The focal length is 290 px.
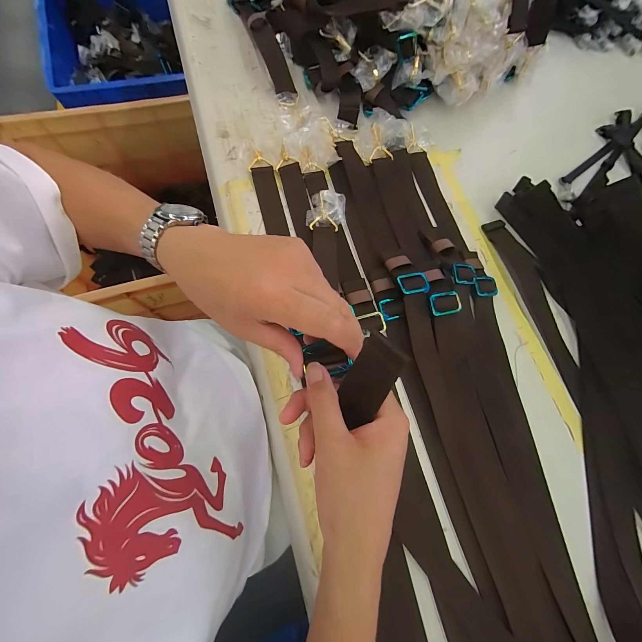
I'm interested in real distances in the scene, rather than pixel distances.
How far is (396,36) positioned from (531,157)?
1.077 ft

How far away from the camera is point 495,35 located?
47.5cm

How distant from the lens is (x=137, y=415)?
22.2 centimetres

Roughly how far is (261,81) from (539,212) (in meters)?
0.533

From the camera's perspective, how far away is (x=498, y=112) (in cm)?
57.3

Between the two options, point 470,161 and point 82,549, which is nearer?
point 82,549

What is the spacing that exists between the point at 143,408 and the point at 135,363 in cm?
3.7

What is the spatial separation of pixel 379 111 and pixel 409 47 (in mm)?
97

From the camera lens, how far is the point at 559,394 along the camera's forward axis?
0.418 meters

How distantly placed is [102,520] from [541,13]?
0.887 metres

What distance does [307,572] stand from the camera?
325 mm

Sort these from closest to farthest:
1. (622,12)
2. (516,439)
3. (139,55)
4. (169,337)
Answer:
(169,337)
(516,439)
(622,12)
(139,55)

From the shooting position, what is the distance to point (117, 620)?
0.505ft

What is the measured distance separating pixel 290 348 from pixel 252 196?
32.6 cm

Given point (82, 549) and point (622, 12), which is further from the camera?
point (622, 12)

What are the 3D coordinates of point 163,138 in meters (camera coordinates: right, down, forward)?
(-0.548, -0.637, 1.009)

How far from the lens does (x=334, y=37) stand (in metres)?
0.498

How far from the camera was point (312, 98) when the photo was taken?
53.8 centimetres

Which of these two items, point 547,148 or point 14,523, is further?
point 547,148

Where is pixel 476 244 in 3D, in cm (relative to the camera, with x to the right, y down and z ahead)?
(25.8, -12.8, 47.9)

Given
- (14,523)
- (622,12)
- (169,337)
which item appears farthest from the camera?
(622,12)

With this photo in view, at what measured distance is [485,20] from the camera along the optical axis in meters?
0.457

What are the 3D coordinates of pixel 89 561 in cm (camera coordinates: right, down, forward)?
(-13.1, 13.6, 16.4)
